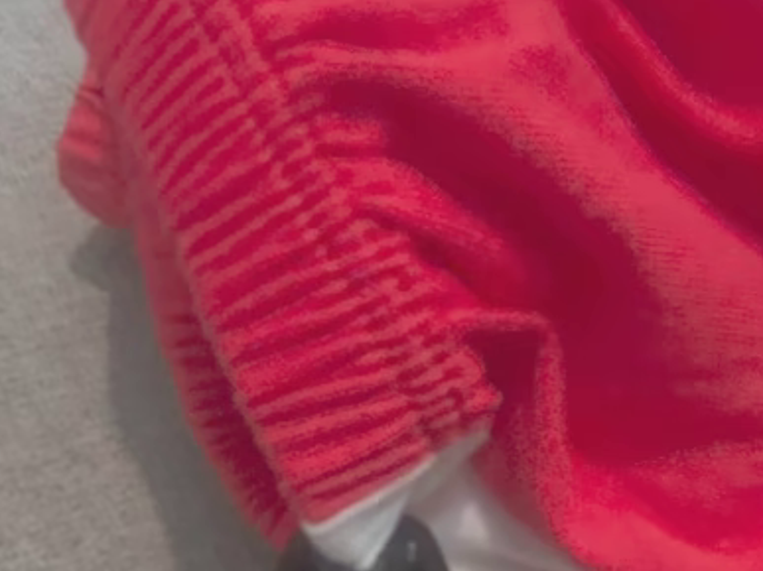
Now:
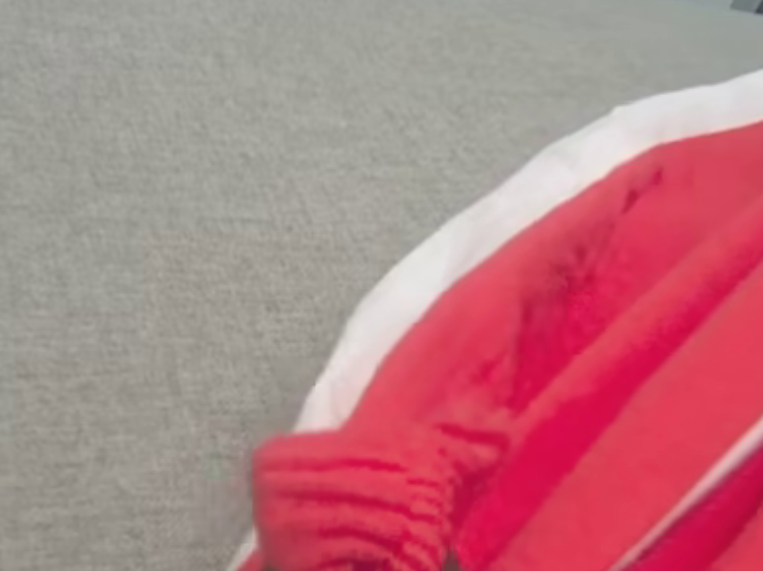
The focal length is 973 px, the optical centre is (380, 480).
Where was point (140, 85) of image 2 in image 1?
out of view
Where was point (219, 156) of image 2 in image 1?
out of view
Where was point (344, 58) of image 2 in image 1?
out of view
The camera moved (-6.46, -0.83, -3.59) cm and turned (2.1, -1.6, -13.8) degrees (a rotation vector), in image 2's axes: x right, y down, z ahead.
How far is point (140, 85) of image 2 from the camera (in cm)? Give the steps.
In image 1: out of view, so can't triangulate
Depth by eye: about 22.5 cm
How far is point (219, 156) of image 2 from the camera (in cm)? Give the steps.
In image 1: out of view, so can't triangulate
Depth by eye: about 21.3 cm
